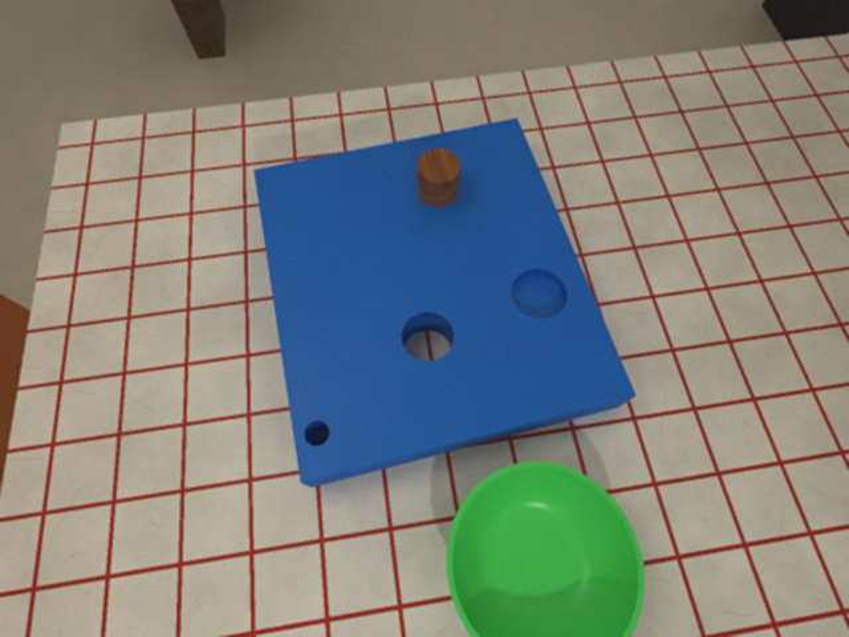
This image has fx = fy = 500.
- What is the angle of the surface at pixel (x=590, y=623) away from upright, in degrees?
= 40
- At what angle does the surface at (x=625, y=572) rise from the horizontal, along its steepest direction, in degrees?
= 64
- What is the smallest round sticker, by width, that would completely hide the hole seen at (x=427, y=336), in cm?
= 3.2
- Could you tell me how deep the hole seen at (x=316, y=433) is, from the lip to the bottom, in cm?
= 2.4
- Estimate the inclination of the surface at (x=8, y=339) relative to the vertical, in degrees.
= 0
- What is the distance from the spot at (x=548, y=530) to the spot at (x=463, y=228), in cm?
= 19.0
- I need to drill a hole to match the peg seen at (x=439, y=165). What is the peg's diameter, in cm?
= 2.7
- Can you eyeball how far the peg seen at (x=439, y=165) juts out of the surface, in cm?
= 2.6
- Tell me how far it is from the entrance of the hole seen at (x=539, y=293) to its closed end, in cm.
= 0.8
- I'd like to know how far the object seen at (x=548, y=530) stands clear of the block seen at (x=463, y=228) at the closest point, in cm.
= 1.9
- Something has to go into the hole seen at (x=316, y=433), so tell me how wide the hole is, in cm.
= 1.4
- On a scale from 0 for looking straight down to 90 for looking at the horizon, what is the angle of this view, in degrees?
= 23
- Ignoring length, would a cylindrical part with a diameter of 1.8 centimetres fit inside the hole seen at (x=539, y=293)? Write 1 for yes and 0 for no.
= 1
